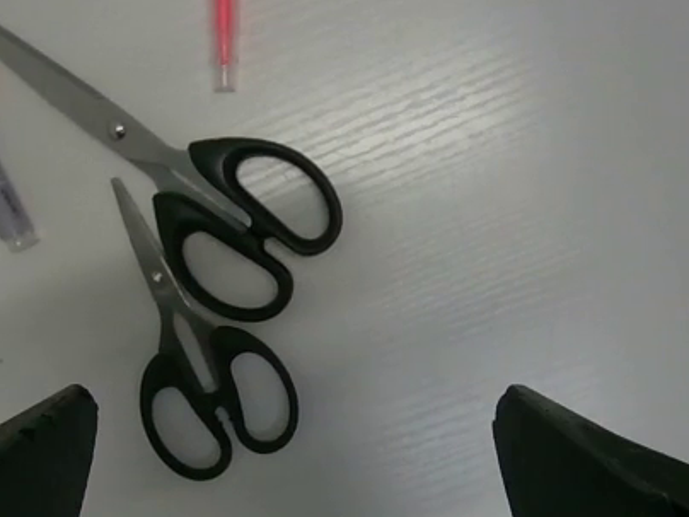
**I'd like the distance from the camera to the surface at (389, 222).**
9.7 in

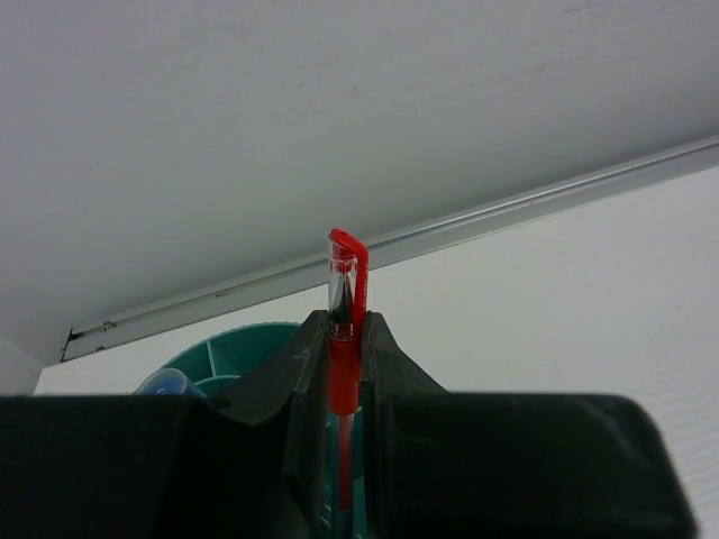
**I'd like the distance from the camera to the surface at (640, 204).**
13.6 in

